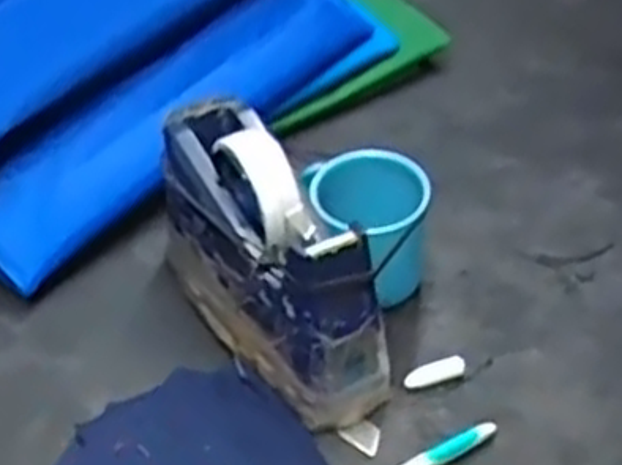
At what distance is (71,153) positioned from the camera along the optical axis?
2.378 feet

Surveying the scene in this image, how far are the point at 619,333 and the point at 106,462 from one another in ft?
1.084

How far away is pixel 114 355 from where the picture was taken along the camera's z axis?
2.158ft

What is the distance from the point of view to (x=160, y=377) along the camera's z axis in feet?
2.082

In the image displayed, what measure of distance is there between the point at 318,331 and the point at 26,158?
0.859ft

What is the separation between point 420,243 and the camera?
2.325ft

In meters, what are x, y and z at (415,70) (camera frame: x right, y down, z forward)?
(0.091, -0.141, 0.916)

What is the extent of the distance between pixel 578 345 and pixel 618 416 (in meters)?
0.061

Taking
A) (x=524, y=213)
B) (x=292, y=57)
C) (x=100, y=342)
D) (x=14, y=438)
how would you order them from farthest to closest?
(x=292, y=57) → (x=524, y=213) → (x=100, y=342) → (x=14, y=438)

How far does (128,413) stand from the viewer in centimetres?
61.5

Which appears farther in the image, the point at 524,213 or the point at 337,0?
the point at 337,0

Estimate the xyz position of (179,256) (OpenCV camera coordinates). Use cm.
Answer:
(-8.8, 1.6, 70.0)

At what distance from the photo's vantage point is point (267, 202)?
24.08 inches

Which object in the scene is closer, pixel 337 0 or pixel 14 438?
pixel 14 438

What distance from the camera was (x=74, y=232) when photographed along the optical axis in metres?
0.713

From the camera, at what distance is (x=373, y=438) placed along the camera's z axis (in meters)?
0.602

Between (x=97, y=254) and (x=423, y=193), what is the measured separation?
0.784 feet

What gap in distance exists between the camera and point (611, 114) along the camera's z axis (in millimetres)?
863

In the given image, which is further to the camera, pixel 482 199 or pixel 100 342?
pixel 482 199

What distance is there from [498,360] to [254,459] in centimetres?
17.0

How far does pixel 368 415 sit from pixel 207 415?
95mm

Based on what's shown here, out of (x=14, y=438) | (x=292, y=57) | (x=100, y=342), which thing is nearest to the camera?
(x=14, y=438)

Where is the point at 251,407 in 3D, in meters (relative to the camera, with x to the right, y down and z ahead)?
(-0.035, 0.103, 0.611)
